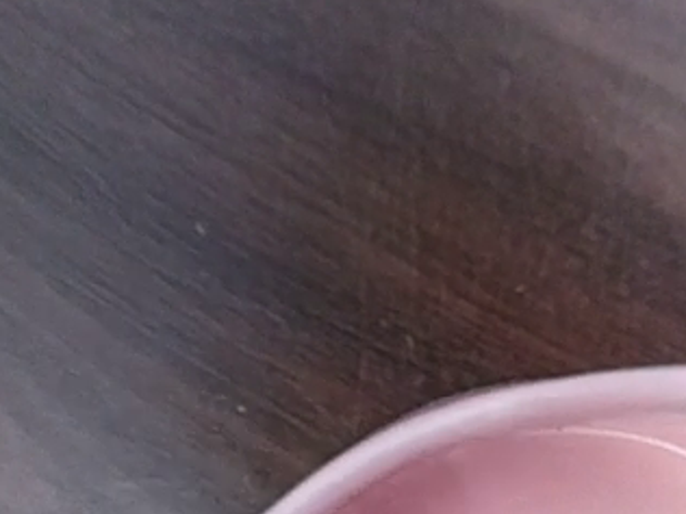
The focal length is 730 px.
**Estimate how far from the lens the spot at <378, 198> is. No need to be exact.**
14cm

**How far is the spot at <361, 63> from where the picture was taken? No need to be exact.**
14cm

**Find the distance between the spot at <400, 447> and the camera. No need to be exact.**
13cm

